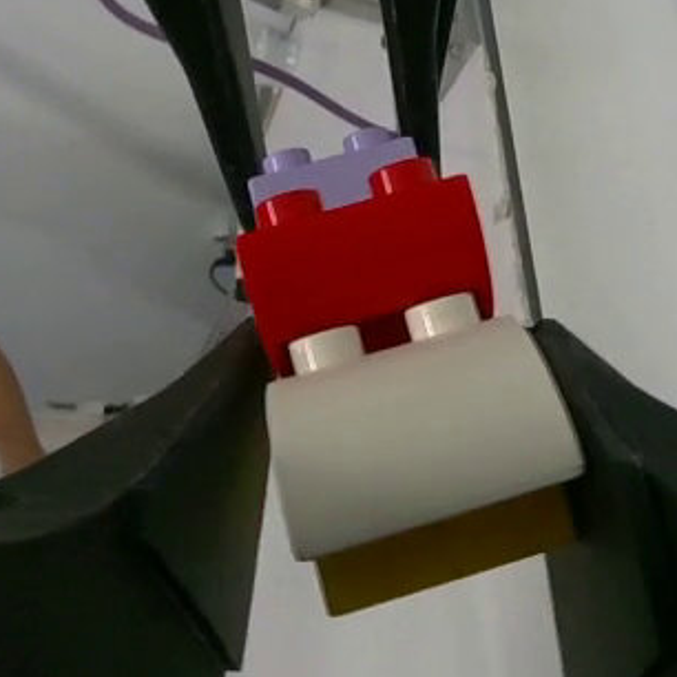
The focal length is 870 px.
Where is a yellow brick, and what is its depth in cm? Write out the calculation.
Pixel: (441, 554)
Opposite edges: (323, 590), (568, 513)
Apparent span = √((568 − 323)² + (590 − 513)²) = 257 px
Physical span ≈ 3.0 cm
Depth = focal length × physical span ÷ apparent span = 870 × 3.0 ÷ 257 = 10.2 cm
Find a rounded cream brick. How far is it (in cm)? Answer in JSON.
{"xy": [419, 430], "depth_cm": 9.5}
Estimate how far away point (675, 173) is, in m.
0.343
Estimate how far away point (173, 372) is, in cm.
179.8
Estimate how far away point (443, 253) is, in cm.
11.2
